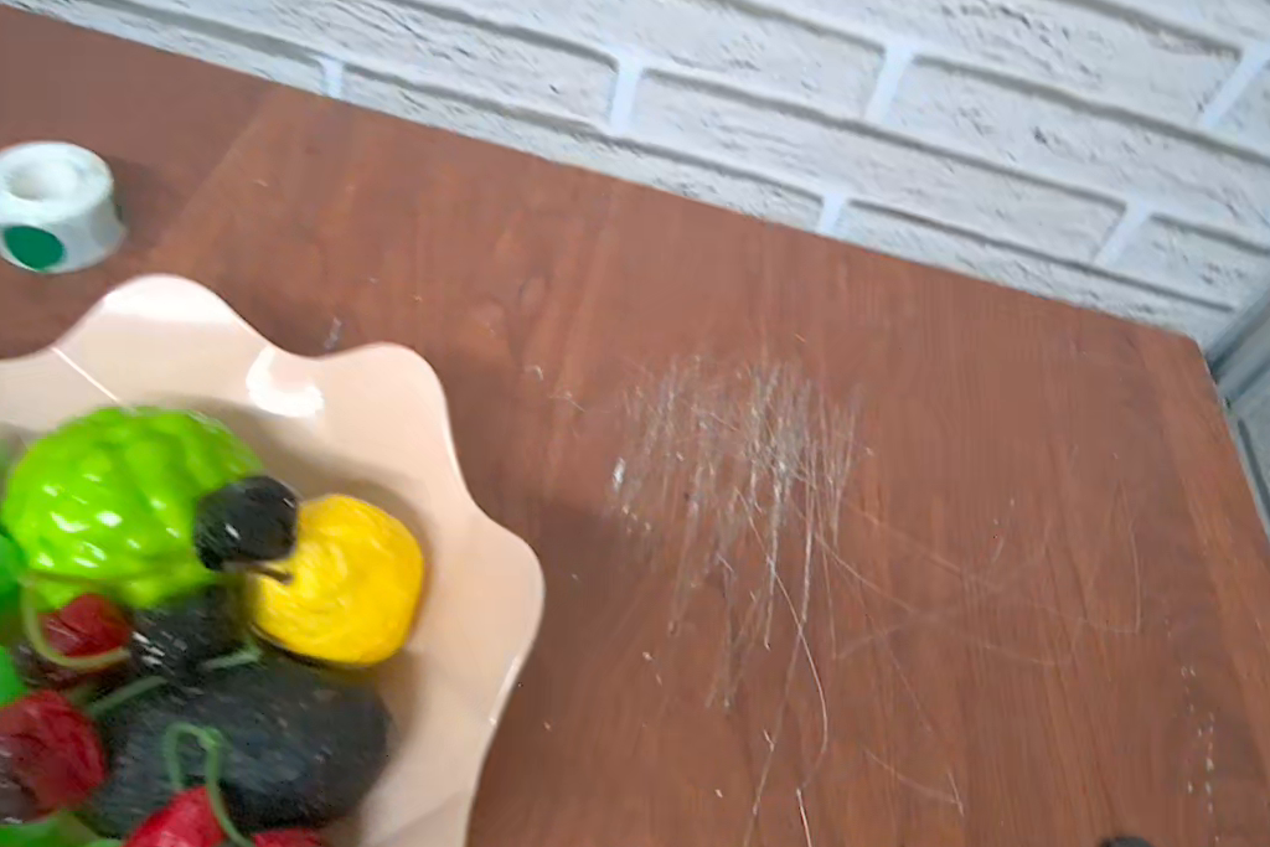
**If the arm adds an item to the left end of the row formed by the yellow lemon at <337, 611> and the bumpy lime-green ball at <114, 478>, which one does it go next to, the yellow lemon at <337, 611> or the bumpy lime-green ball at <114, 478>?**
The bumpy lime-green ball.

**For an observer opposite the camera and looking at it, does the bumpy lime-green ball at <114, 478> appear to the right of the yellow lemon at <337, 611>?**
Yes.

